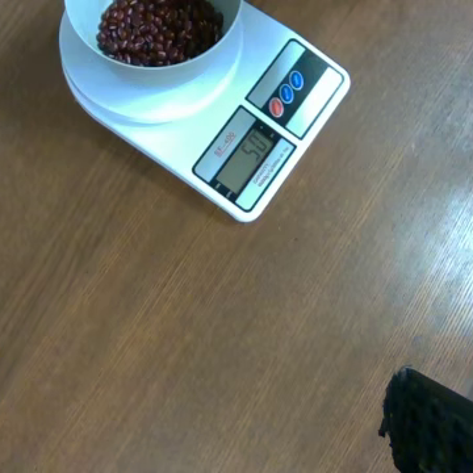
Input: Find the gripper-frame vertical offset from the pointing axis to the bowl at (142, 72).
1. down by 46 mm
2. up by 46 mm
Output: 2. up by 46 mm
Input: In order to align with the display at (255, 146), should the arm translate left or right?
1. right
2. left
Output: 1. right
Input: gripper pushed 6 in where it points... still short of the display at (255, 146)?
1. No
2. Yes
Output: 2. Yes
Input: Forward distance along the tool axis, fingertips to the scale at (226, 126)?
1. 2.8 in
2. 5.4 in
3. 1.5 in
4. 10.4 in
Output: 4. 10.4 in
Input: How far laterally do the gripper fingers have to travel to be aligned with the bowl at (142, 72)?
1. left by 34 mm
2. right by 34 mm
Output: 1. left by 34 mm
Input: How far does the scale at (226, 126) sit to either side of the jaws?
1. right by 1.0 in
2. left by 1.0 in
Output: 1. right by 1.0 in
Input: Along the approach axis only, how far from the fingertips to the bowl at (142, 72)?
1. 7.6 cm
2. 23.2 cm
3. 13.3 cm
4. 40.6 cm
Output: 2. 23.2 cm
